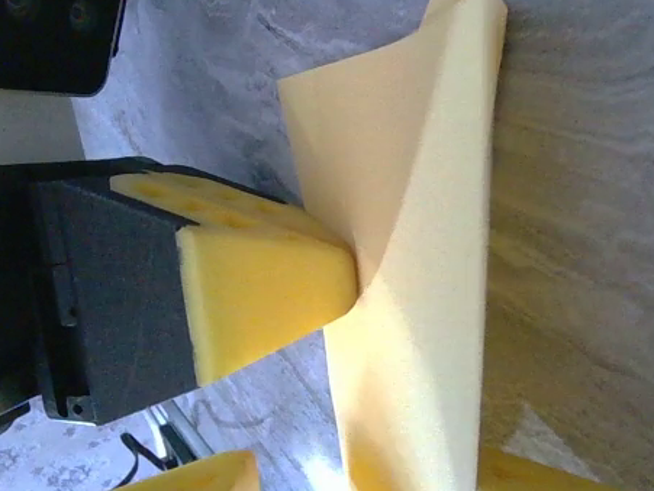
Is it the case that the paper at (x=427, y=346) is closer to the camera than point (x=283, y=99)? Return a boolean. true
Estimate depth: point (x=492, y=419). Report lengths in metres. 0.113 metres
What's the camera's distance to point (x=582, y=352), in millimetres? 89 millimetres
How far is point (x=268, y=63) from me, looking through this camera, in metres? 0.149 metres
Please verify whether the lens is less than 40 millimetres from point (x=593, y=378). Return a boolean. false
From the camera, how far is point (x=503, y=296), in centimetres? 10.0 centimetres
